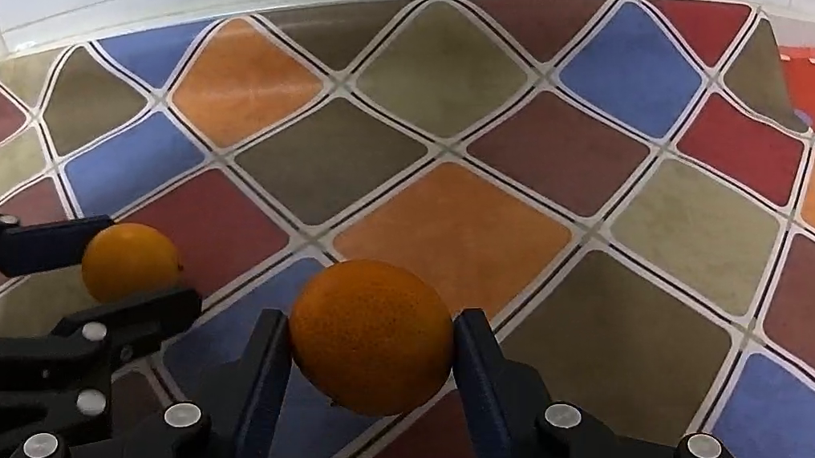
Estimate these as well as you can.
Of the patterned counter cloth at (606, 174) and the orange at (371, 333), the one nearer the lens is the orange.
